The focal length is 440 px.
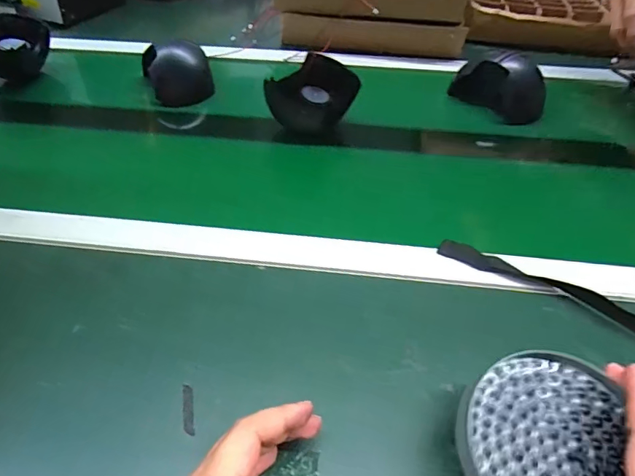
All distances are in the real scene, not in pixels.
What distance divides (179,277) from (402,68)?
1.556 ft

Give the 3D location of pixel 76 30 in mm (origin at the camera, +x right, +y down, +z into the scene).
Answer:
(-454, -390, 771)

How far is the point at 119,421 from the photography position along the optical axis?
1.135 feet

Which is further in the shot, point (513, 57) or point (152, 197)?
point (152, 197)

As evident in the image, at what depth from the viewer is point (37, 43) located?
60.5 cm

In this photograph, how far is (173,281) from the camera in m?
0.405

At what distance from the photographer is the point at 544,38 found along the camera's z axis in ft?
2.501

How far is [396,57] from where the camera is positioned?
0.724 m

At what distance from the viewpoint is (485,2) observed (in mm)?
806

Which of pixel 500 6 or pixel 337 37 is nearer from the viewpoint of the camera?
pixel 337 37

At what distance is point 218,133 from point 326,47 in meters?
0.227

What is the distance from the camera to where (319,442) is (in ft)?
1.028

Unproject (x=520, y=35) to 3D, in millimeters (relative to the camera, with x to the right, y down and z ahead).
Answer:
(323, -329, 766)

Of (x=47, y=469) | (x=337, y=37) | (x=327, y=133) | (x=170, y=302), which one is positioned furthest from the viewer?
(x=337, y=37)

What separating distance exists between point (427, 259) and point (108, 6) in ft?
2.610

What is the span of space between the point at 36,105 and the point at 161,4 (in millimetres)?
426

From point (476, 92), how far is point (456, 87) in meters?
0.033

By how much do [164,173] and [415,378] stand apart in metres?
0.554

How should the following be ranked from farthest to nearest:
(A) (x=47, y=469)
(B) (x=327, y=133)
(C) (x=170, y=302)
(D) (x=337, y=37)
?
1. (D) (x=337, y=37)
2. (B) (x=327, y=133)
3. (C) (x=170, y=302)
4. (A) (x=47, y=469)

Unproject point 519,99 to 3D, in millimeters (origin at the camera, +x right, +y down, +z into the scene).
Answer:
(269, -188, 639)

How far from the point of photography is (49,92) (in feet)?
2.149

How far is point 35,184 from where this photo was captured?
2.006 feet

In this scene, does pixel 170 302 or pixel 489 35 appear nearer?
pixel 170 302
